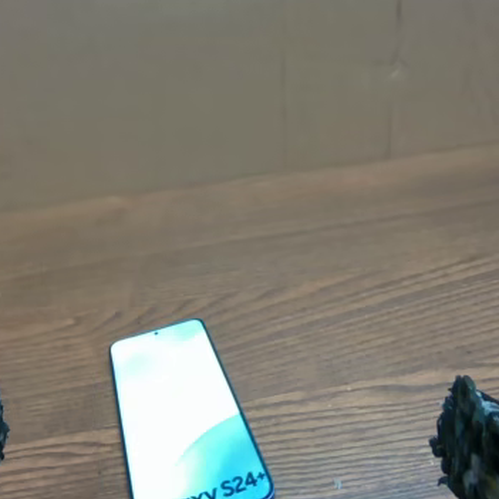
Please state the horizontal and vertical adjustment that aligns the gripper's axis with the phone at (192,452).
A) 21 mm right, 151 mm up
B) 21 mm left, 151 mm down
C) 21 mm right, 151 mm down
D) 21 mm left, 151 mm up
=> B) 21 mm left, 151 mm down
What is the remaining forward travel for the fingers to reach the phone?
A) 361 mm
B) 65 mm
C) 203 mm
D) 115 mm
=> D) 115 mm
